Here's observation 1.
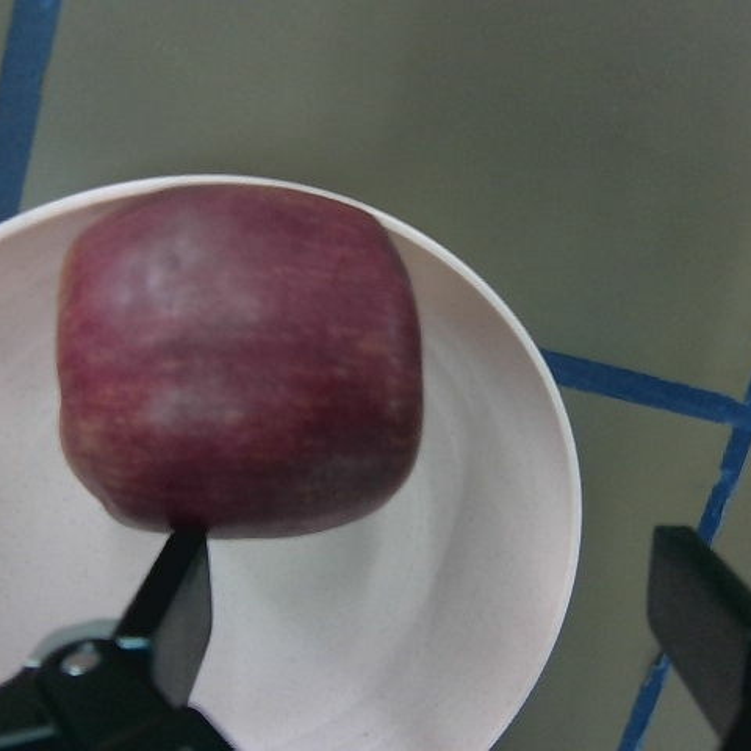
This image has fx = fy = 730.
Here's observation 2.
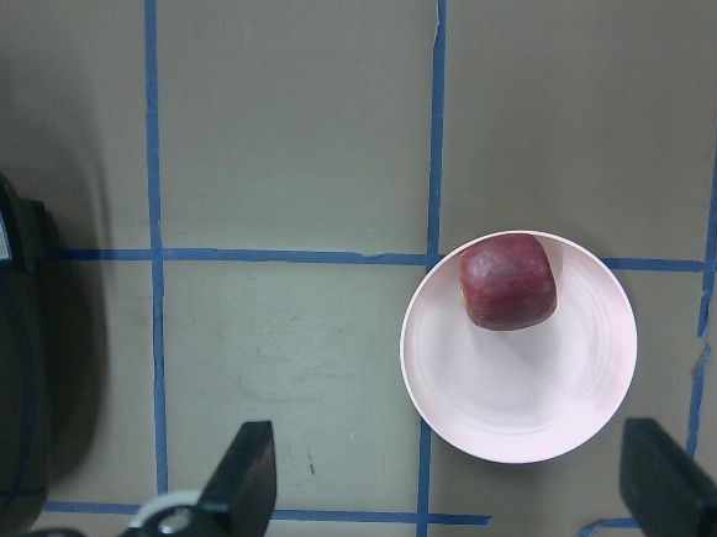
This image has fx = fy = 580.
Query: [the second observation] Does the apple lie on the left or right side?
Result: right
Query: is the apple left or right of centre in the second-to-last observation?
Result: left
